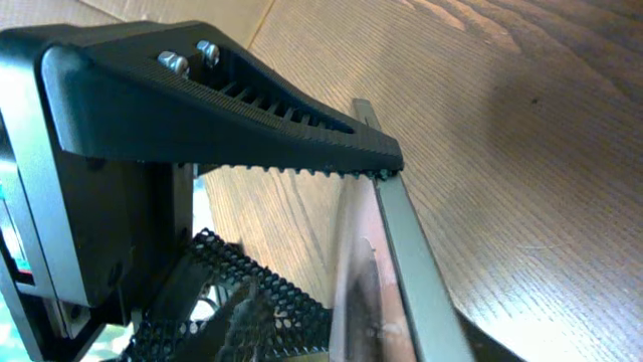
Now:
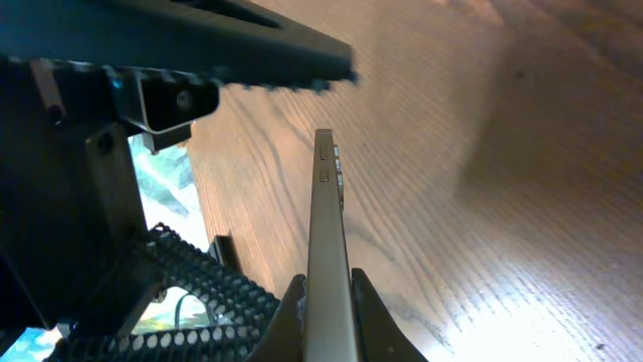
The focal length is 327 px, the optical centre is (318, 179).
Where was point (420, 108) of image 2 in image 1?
[436, 127]
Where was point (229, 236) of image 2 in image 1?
[240, 244]
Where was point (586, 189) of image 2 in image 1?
[599, 214]
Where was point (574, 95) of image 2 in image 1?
[588, 123]
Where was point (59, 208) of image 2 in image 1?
on the gripper
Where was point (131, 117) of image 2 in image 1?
moved
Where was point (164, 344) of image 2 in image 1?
moved
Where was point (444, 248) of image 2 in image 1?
[458, 265]
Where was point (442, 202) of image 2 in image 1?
[457, 220]
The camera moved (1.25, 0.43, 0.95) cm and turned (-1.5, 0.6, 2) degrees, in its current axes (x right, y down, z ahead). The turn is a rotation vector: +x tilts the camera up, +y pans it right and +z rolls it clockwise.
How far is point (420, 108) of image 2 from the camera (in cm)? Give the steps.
Match in image 1: (436, 127)
Lens distortion: small
Corrected for the turn = (436, 127) rotated by (1.5, -0.6, -2) degrees = (431, 114)
Parallax in x = 431 - 420 = 11 px
Pixels from centre = 431 - 318 = 113 px
Depth = (focal length × move right - pixels from centre × move ahead) / parallax = (327 × 1.25 - 113 × 0.95) / 11 = (408.75 - 107.35) / 11 = 301.4 / 11 = 27.4 cm
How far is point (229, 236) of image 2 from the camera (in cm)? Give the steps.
Match in image 1: (240, 244)
Lens distortion: small
Corrected for the turn = (240, 244) rotated by (1.5, -0.6, -2) degrees = (239, 238)
Parallax in x = 239 - 229 = 10 px
Pixels from centre = 239 - 318 = -79 px
Depth = (focal length × move right - pixels from centre × move ahead) / parallax = (327 × 1.25 - (-79) × 0.95) / 10 = (408.75 - (-75.05)) / 10 = 483.8 / 10 = 48.4 cm
